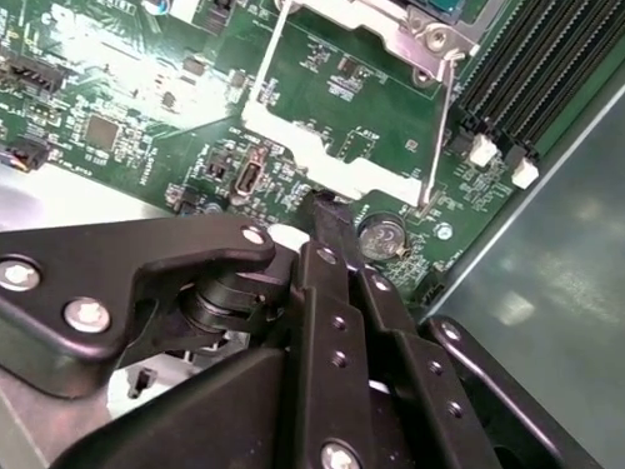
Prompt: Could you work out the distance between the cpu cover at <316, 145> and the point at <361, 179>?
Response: around 1.6cm

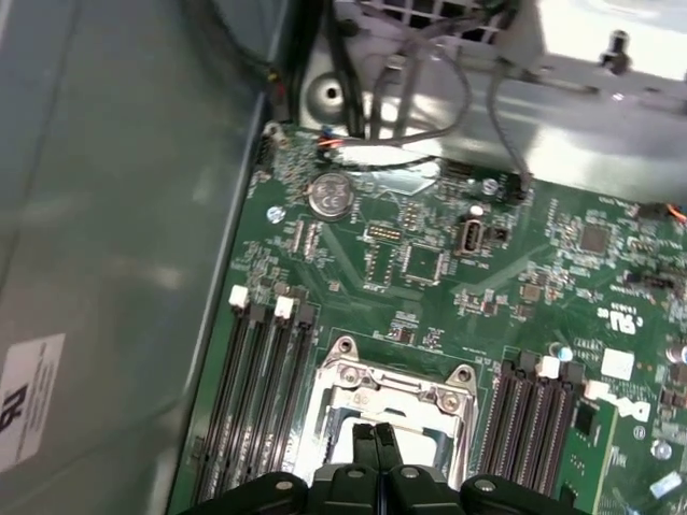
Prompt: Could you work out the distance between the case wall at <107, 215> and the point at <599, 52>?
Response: around 14.0cm

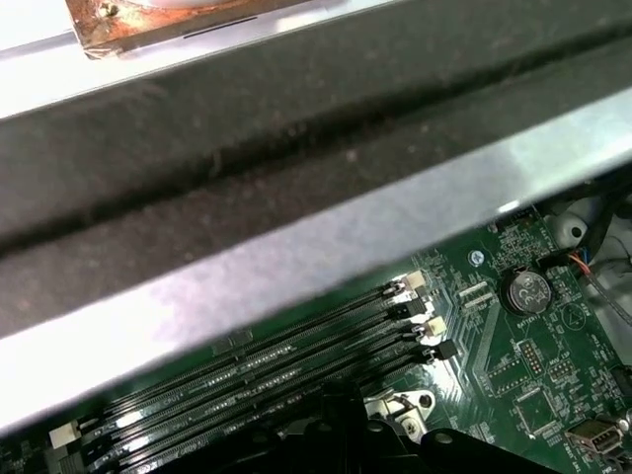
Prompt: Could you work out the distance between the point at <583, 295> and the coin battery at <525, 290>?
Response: around 3.4cm

